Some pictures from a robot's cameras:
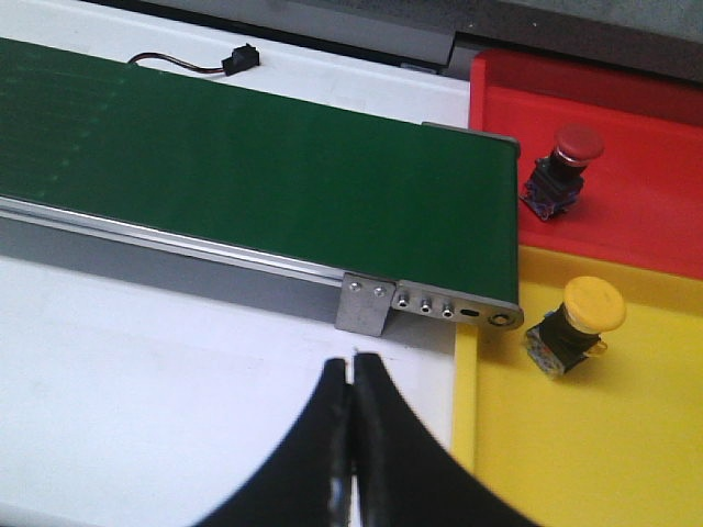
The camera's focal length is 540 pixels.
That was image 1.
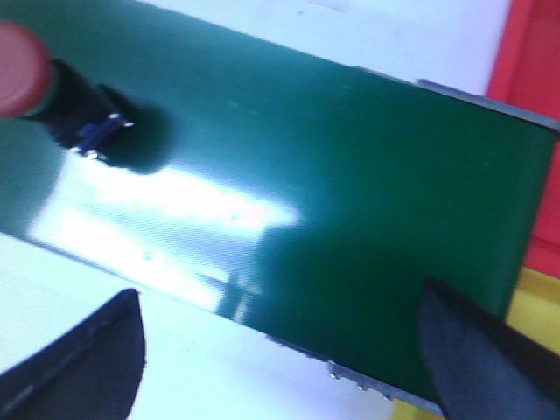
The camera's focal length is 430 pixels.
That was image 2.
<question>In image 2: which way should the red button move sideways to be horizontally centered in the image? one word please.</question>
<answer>right</answer>
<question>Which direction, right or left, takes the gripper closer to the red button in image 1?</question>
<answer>right</answer>
